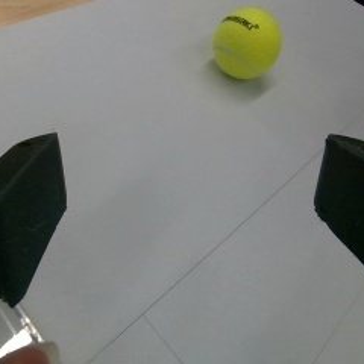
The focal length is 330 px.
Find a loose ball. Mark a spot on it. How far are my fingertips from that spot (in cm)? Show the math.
Where the fingertips would meet: pixel (184, 168), depth ~ 10.8 cm
Loose ball: pixel (246, 43), depth ~ 30.1 cm
Ahead = object depth - fingertip depth = 30.1 - 10.8 = 19.3 cm
Right of the fingertips ~ 6.5 cm
Down from the fingertips ~ -12.3 cm
Total distance = sqrt(ahead**2 + right**2 + down**2) = sqrt(19.3**2 + 6.5**2 + (-12.3)**2) = 23.8 cm
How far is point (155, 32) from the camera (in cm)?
36.9
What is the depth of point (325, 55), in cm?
40.8
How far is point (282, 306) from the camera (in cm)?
22.0
